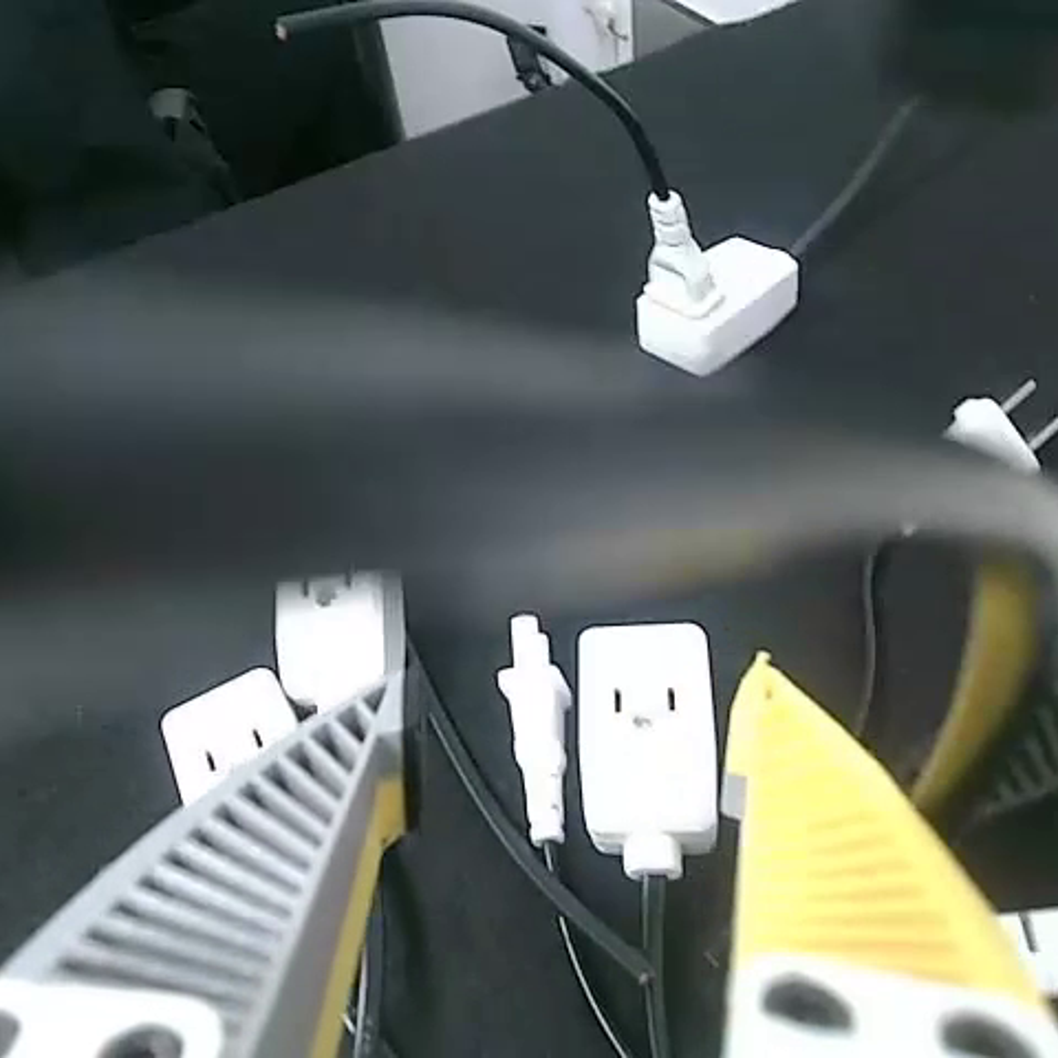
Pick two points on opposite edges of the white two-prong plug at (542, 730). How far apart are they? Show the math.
Physical size ≈ 5.0 cm
Endpoints: (519, 615), (563, 828)
Apparent size = √((563 − 519)² + (828 − 615)²) = 217 px
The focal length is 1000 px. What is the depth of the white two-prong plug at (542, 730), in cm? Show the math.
Depth = focal length × physical size ÷ apparent size = 1000 × 5.0 ÷ 217 = 23.0 cm
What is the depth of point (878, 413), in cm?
29.4
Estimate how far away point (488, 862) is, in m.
0.228
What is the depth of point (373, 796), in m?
0.110
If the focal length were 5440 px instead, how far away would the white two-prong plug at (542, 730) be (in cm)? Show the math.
Depth = focal length × physical size ÷ apparent size = 5440 × 5.0 ÷ 217 = 125.3 cm
